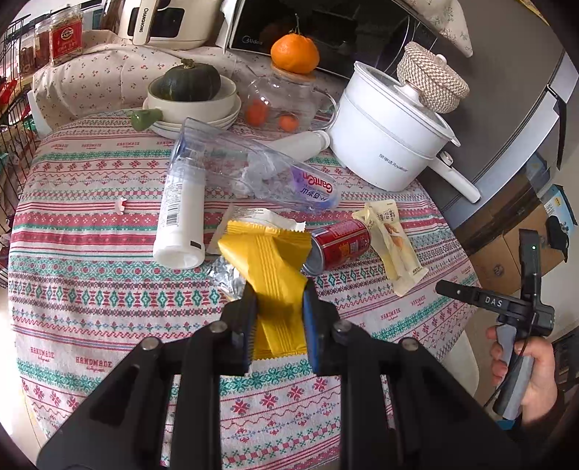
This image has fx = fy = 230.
Operator: What's the camera's distance to the spot at pixel (268,271), in meters?
Robot: 0.116 metres.
Operator: Need depth of the spot at pixel (179,122) from the camera. Answer in meters.
Robot: 0.265 metres.
Operator: How much distance separates the camera from the spot at pixel (296,88), in meters?
Robot: 0.324 metres.
Operator: camera to the spot at pixel (269,96) distance pls
Answer in meters.
Robot: 0.334 metres.
Operator: Find the depth of the spot at pixel (259,403). Answer in meters.
Robot: 0.170 metres.
Operator: Quick one: depth of the spot at pixel (424,324), in meters?
Robot: 0.288 metres.
Operator: Where along the depth axis is the spot at pixel (287,360), counting from the camera, in meters?
Robot: 0.204 metres.
Operator: Based on this photo, what's the distance between the spot at pixel (179,122) and the spot at pixel (268,271), in meters?
Robot: 0.275 metres.
